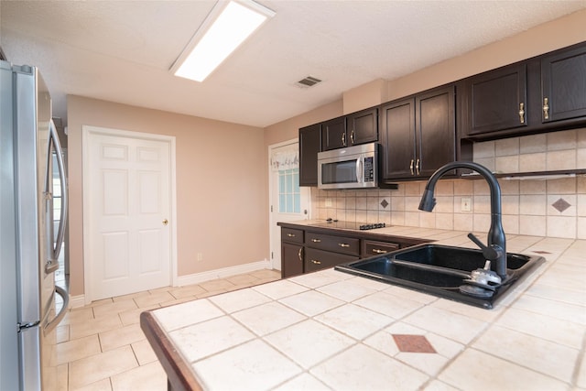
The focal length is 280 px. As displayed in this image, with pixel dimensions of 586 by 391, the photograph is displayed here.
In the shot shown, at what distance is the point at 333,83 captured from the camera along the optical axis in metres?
2.99

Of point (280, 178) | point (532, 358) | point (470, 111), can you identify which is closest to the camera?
point (532, 358)

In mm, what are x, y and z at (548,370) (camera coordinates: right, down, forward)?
(465, 317, 504)

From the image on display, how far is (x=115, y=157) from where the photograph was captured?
3486 mm

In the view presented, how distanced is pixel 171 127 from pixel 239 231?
184cm

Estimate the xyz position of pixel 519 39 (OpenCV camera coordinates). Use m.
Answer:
(1.70, -1.17, 2.09)

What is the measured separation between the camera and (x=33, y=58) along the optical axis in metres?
2.32

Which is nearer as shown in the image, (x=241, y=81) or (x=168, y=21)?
(x=168, y=21)

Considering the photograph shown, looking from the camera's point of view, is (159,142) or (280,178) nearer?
(159,142)

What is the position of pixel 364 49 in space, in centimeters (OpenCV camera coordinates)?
(60, -121, 230)

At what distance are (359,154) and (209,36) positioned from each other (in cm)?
168

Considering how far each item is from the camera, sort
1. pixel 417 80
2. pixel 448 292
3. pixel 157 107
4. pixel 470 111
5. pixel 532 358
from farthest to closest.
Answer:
pixel 157 107
pixel 417 80
pixel 470 111
pixel 448 292
pixel 532 358

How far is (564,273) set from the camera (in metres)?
1.10

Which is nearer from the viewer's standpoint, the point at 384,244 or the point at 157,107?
the point at 384,244

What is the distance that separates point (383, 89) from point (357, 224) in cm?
146

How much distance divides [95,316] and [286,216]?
2670 mm

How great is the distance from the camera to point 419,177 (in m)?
2.42

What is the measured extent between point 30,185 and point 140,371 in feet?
4.95

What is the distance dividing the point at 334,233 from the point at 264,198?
7.37 ft

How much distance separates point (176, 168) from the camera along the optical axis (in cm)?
387

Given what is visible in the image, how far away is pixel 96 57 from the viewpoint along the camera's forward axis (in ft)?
7.70

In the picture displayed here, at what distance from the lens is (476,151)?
7.66 feet

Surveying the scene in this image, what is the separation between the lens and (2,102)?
3.65ft
